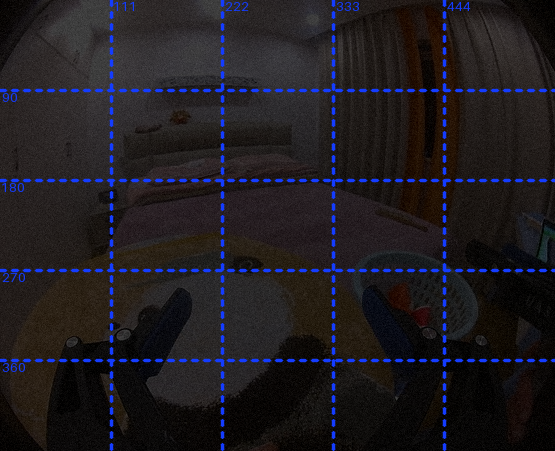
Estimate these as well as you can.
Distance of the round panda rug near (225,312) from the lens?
0.25 metres
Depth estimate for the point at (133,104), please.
1.58 metres
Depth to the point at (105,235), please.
1.60 metres
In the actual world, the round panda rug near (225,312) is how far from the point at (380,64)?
2.44 metres
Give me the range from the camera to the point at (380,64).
1.48 metres
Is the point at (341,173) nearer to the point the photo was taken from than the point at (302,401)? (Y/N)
N
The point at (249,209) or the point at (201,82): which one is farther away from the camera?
the point at (201,82)
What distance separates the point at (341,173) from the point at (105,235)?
2.69 metres
